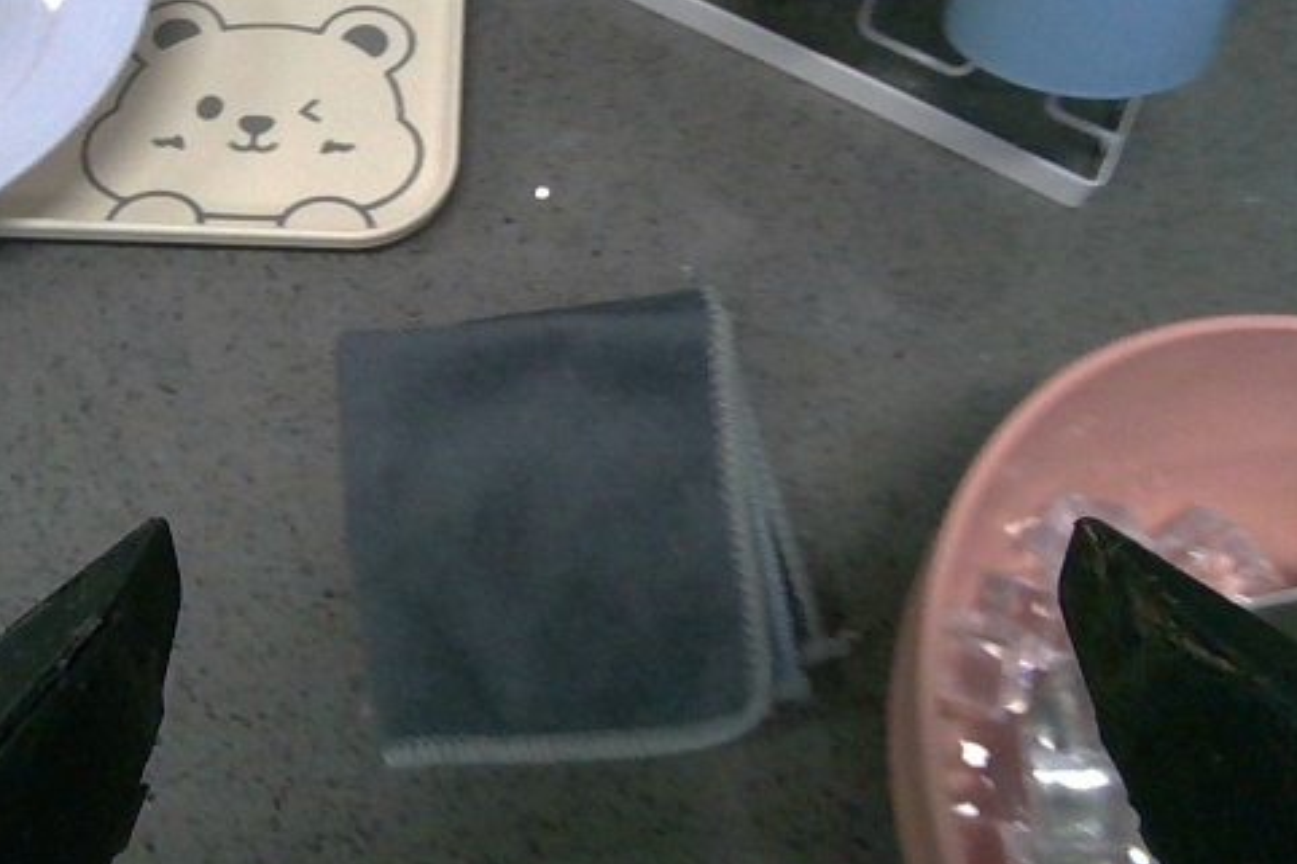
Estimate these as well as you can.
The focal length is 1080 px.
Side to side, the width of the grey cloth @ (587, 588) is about 12.0 centimeters.
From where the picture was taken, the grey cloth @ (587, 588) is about 28.9 centimeters away.
